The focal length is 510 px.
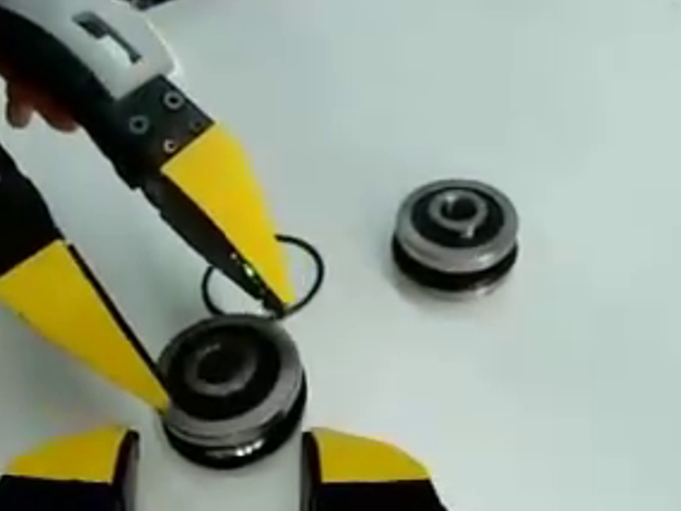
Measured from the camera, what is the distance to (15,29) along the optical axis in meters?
0.112

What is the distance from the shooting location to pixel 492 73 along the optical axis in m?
0.276

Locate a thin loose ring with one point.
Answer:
[320,272]

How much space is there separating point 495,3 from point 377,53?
13.9 centimetres

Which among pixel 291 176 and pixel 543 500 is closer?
pixel 543 500

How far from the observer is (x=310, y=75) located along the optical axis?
302 mm

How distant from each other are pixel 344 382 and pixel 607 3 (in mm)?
394

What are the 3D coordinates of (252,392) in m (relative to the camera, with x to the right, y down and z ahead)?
(-0.021, 0.035, 0.125)

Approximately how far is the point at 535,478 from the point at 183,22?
1.586 ft

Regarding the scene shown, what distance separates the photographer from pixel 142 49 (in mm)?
122

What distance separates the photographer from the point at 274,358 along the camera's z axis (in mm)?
132

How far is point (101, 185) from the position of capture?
0.787 ft

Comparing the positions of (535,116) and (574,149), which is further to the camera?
(535,116)

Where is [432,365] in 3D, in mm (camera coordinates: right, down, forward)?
(28, 33, 146)

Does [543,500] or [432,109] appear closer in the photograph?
[543,500]

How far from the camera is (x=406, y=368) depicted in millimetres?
147

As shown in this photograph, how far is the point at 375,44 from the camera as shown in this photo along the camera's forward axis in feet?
1.073

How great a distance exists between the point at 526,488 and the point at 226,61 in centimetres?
33.3
